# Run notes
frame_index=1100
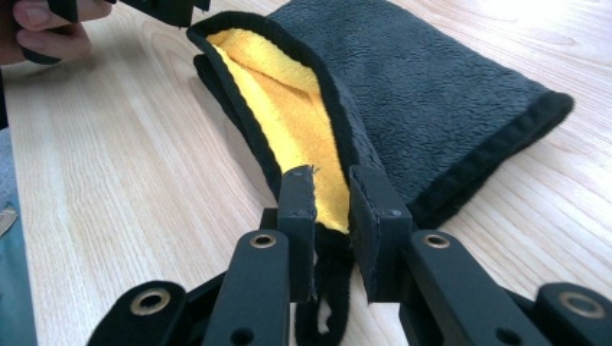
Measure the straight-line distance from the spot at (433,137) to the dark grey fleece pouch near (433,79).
1.5 inches
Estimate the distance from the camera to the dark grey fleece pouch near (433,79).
6.4 inches
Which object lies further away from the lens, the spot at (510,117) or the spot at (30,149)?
the spot at (30,149)
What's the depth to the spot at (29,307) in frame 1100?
5.8 inches
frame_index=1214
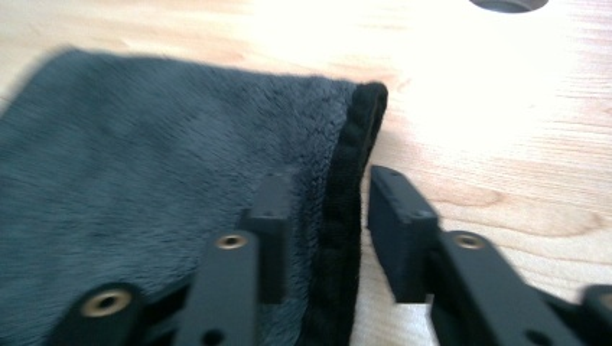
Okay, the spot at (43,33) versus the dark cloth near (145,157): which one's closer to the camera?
the dark cloth near (145,157)
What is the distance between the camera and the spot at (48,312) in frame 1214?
3.7 inches
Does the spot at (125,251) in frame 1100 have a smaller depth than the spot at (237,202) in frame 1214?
no
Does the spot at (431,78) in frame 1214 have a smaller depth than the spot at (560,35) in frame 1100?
yes
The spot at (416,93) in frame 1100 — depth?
6.4 inches
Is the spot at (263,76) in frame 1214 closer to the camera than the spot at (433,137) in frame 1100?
yes
